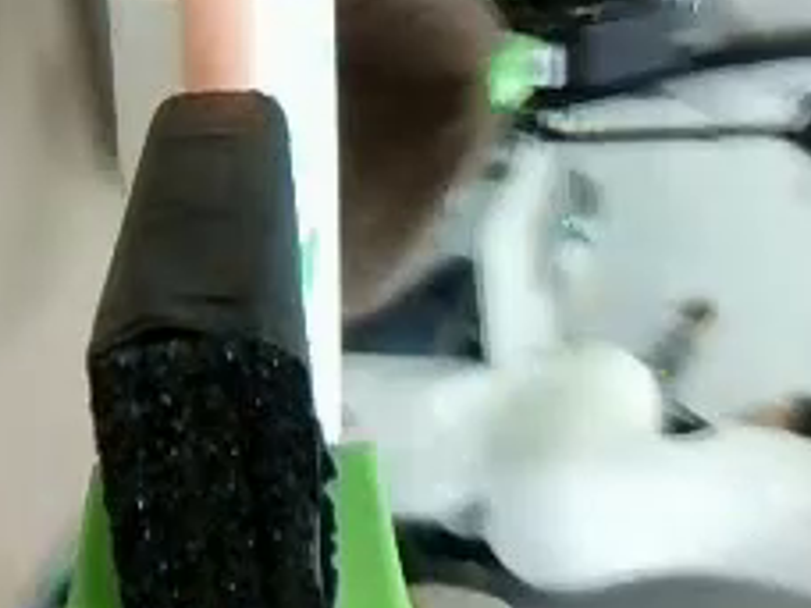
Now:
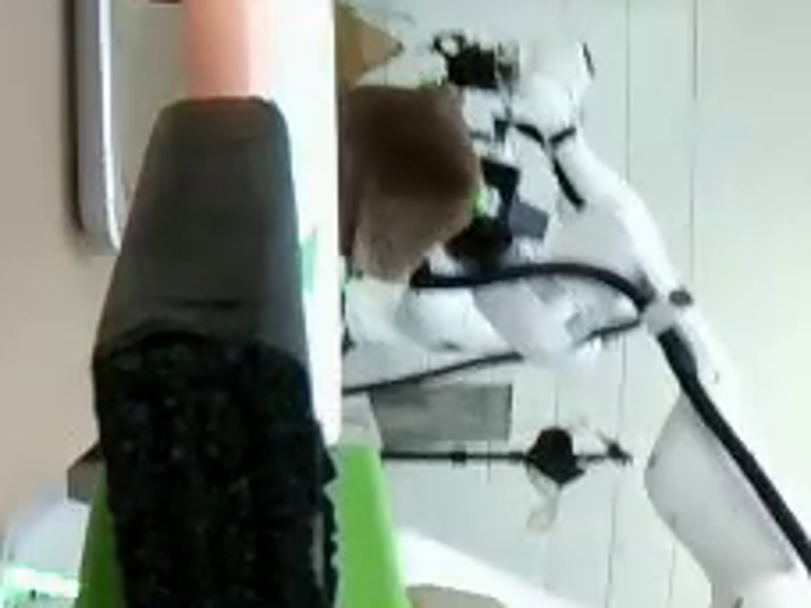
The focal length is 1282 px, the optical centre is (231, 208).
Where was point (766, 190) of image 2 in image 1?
out of view
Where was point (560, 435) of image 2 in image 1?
out of view
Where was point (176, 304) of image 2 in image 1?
on the gripper
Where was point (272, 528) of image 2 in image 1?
on the gripper
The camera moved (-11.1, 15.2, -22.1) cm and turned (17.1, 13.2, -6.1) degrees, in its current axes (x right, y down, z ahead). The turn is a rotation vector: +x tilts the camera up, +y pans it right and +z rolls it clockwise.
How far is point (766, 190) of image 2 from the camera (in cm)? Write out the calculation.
Same point in image 1: out of view, so can't triangulate
Depth by eye ≈ 375.2 cm
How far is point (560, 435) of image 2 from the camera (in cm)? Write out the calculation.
Same point in image 1: out of view, so can't triangulate
Depth by eye ≈ 272.1 cm
